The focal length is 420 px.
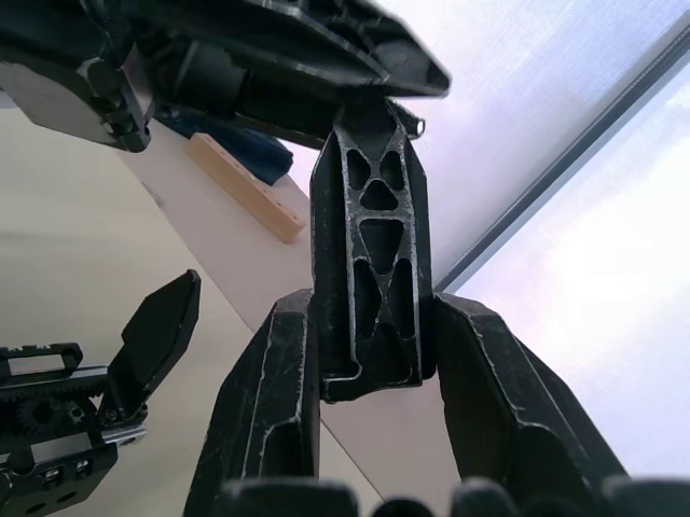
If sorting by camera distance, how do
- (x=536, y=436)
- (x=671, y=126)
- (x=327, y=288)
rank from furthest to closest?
(x=671, y=126) > (x=327, y=288) > (x=536, y=436)

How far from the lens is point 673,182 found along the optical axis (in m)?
0.755

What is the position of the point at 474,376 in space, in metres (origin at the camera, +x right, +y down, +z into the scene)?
(0.021, 0.019, 0.070)

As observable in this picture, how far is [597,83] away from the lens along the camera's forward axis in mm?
819

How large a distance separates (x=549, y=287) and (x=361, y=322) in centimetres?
82.5

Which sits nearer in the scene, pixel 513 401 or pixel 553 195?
pixel 513 401

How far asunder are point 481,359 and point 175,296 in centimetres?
12.8

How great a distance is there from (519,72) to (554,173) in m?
0.222

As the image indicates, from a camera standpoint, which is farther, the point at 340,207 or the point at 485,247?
the point at 485,247

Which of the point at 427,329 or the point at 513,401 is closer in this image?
the point at 513,401

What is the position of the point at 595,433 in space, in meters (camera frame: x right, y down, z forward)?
(0.035, 0.024, 0.061)

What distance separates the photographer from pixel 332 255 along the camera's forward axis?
0.094 m

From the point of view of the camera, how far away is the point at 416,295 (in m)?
0.093

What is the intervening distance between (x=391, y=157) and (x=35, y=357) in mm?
164

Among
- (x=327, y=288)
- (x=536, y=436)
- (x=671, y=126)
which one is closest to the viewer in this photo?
(x=536, y=436)

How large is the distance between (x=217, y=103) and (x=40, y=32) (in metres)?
0.047

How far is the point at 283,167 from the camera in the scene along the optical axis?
73.5 centimetres

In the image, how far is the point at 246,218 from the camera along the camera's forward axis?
1.879 ft

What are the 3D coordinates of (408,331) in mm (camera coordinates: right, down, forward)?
(13, 15, 92)

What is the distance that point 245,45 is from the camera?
3.56 inches

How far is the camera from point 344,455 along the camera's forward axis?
346mm

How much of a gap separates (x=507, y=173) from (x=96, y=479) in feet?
2.889

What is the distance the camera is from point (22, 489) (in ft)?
0.463
